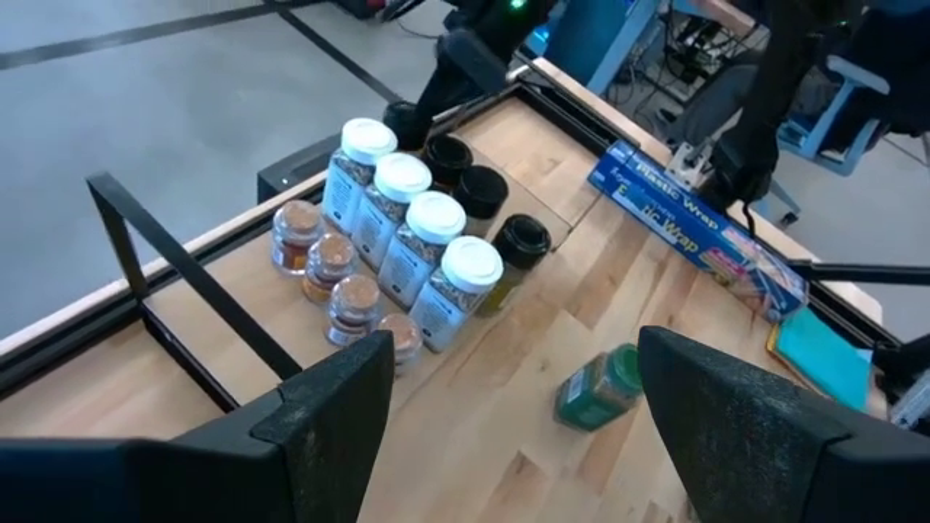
If a robot misplaced the green-lidded jar at <602, 390> onto the white-labelled jar at <462, 281>'s location, which direction in the image fixes it, right or left?
Options: left | right
right

Which direction, right or left as seen in the image, should the white-labelled jar at <462, 281> be nudged to get it closer to the green-lidded jar at <602, 390>?
Options: right | left
right

